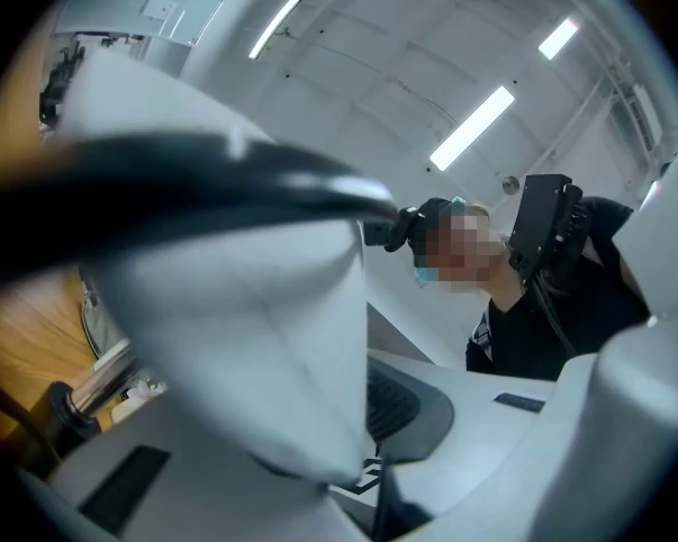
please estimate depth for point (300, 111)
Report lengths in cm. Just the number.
209.8
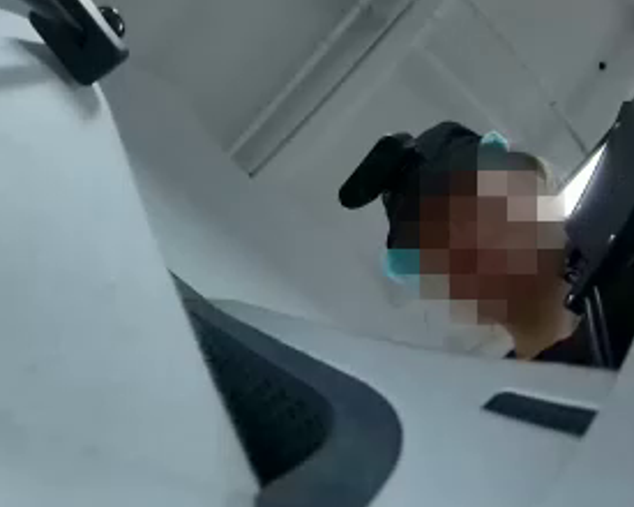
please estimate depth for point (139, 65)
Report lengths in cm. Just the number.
203.4
